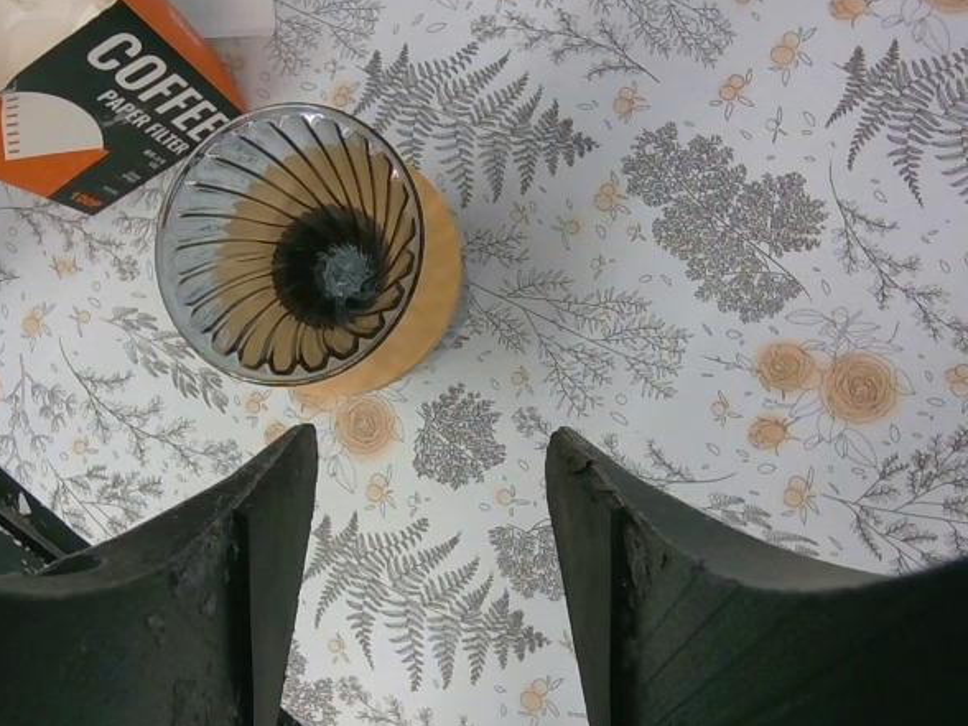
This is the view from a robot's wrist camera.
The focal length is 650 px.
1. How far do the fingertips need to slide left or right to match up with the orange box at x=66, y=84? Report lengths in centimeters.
18.7 centimeters to the left or so.
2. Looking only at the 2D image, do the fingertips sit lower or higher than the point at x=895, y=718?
In the 2D image, the fingertips appear higher than the point at x=895, y=718.
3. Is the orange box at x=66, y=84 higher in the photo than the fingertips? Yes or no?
Yes.
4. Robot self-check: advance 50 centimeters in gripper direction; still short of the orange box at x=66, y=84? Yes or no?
No.
